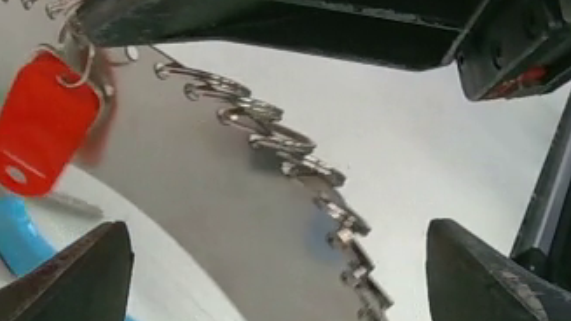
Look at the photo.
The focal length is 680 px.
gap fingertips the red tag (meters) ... 0.07
